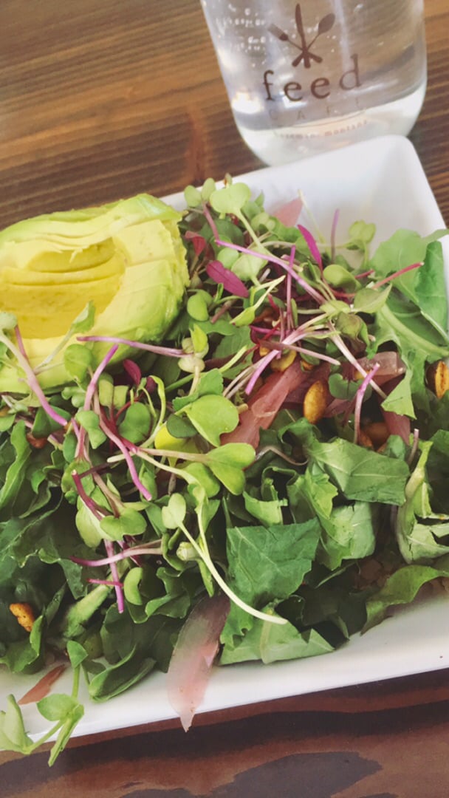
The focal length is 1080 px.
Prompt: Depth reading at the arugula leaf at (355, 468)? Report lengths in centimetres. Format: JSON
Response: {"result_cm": 37.9}

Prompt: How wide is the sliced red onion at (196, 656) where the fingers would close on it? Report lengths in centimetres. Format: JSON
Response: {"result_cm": 1.4}

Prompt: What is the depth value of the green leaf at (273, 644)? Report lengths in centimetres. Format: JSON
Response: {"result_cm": 36.9}

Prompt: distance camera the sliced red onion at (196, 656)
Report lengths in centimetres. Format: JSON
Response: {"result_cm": 37.8}

